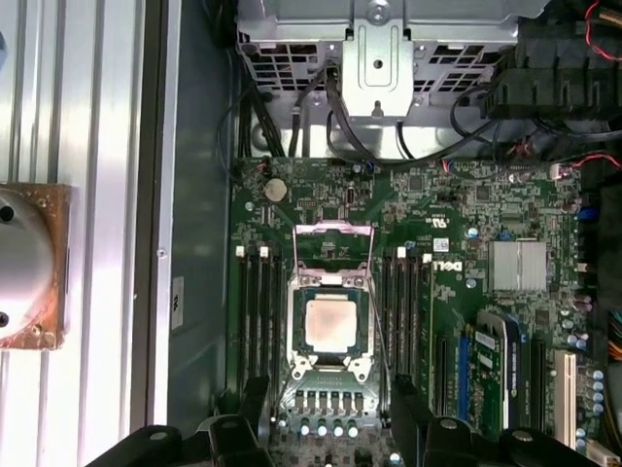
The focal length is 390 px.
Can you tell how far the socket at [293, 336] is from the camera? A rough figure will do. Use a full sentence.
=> Measured from the camera, the socket at [293, 336] is 33 cm away.
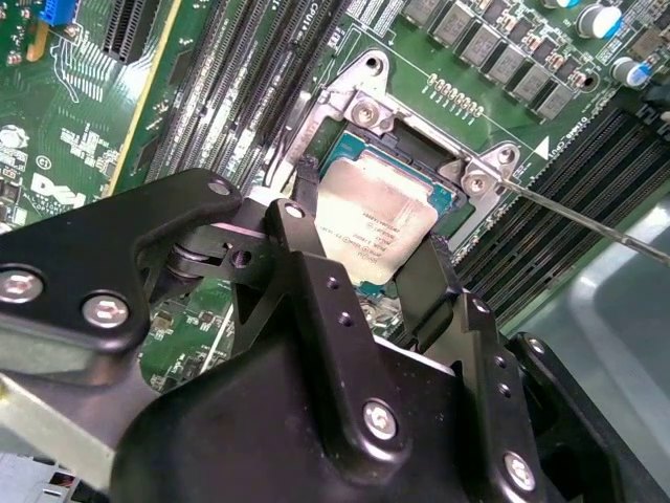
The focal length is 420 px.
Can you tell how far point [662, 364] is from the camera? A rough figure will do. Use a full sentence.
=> Measured from the camera, point [662, 364] is 13 cm away.
